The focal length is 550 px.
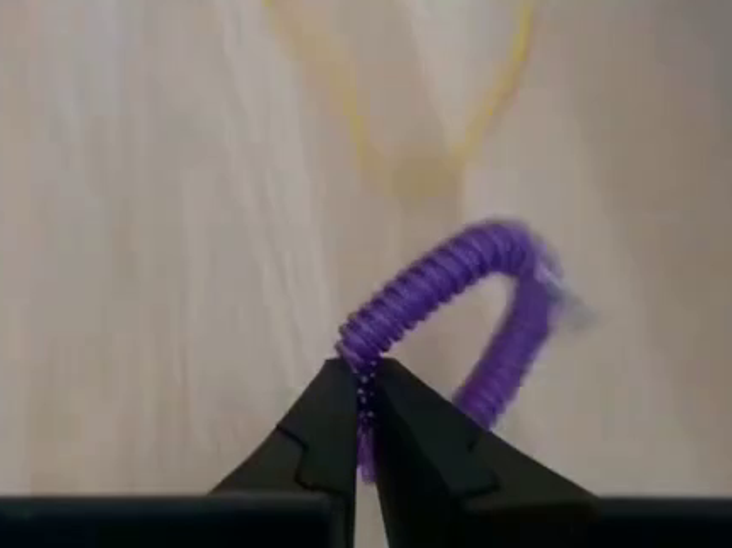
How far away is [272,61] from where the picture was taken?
0.616 feet

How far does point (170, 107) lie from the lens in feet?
0.58

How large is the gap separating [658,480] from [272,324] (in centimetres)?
11.7

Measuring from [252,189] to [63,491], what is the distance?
10.1 centimetres

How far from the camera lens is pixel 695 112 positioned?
0.664ft

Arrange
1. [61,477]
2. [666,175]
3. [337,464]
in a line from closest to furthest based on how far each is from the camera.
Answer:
[337,464] → [61,477] → [666,175]

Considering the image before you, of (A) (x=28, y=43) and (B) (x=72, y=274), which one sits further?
(A) (x=28, y=43)

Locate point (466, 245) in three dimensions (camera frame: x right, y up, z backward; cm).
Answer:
(1.9, 0.5, -10.9)

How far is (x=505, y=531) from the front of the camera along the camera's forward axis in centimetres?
4.8

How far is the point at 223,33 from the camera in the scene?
7.44 inches

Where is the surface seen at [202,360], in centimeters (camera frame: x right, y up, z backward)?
(-4.6, -2.5, -15.3)

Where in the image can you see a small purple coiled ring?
(464, 294)

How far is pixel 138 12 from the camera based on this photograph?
18.8cm

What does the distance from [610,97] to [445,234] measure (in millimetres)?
80

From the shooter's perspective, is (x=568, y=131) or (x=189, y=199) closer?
(x=189, y=199)

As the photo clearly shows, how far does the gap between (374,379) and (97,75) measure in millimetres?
148

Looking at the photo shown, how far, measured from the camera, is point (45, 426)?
14.2 centimetres

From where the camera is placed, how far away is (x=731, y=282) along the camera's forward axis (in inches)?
7.23
